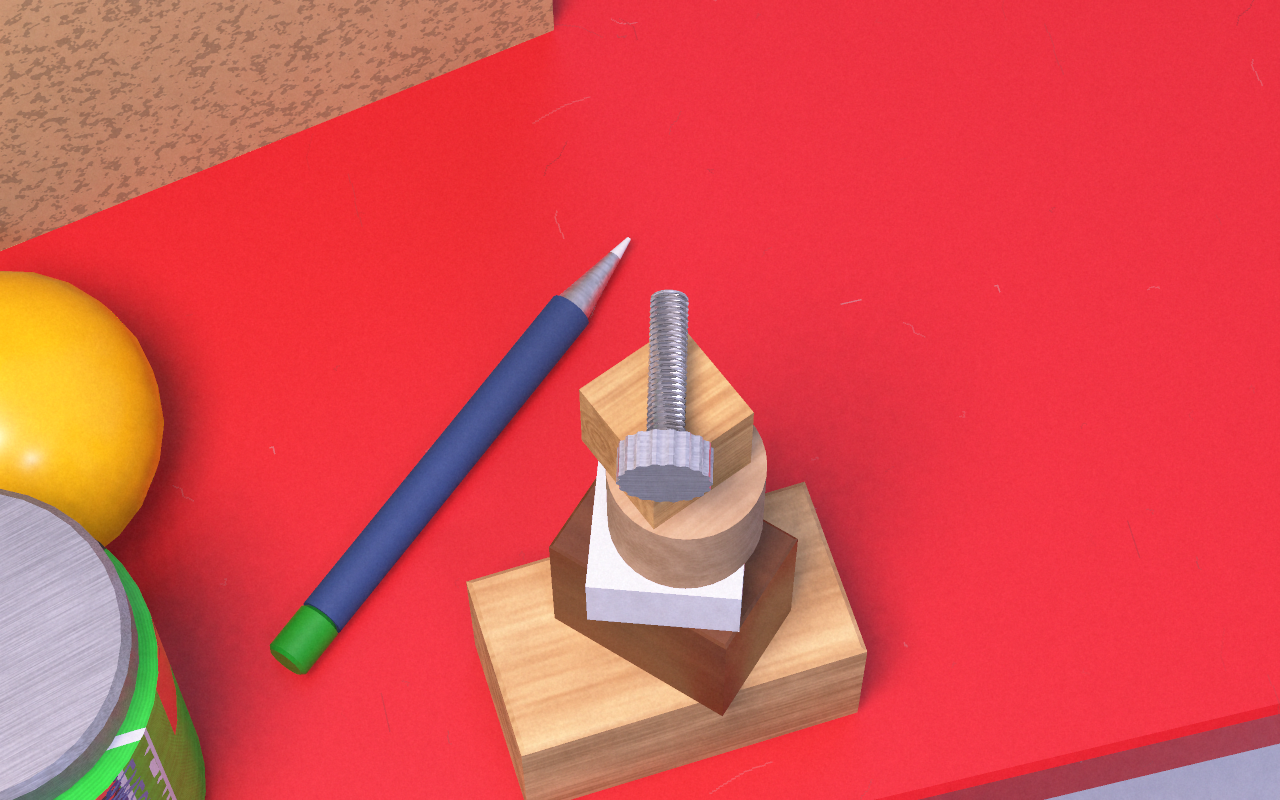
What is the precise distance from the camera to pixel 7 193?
33.54 inches

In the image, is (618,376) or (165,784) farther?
(165,784)

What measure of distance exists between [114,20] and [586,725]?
206 millimetres

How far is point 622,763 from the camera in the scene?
0.797 metres

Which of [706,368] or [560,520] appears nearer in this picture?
[706,368]

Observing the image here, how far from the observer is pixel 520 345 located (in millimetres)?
851

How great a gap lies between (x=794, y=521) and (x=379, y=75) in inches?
7.11

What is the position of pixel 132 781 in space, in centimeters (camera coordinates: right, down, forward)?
(-11.2, 8.4, 73.1)

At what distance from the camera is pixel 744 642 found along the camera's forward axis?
748 mm

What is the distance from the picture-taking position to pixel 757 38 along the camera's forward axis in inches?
35.46

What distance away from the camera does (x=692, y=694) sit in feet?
2.528

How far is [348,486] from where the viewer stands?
84.6cm

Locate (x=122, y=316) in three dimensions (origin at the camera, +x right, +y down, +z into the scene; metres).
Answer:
(-0.135, -0.022, 0.867)

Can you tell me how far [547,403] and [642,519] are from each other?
6.59 inches

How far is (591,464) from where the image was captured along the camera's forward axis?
0.848m

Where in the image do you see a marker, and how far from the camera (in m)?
(441, 470), 0.836 m

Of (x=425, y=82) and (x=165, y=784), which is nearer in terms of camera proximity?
(x=165, y=784)

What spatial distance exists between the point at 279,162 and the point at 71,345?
11.4 cm
